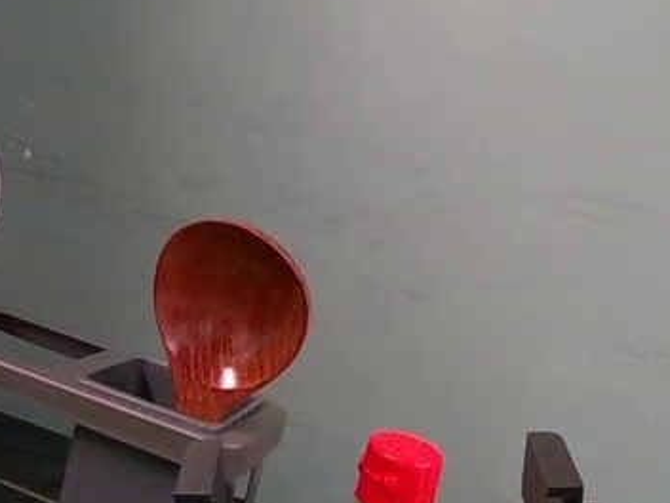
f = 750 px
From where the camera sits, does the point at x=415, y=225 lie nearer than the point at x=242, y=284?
Nope
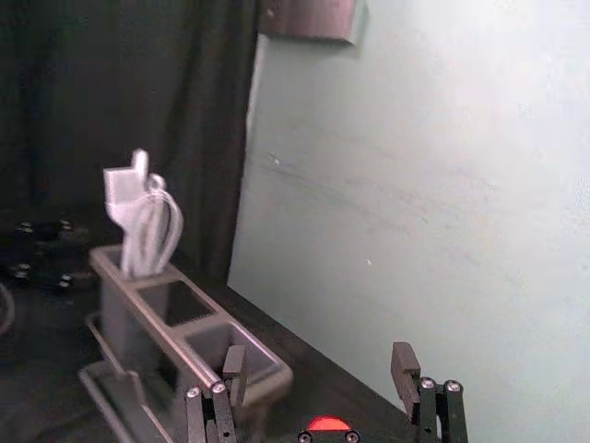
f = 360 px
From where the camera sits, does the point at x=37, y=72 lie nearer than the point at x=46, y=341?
Nope
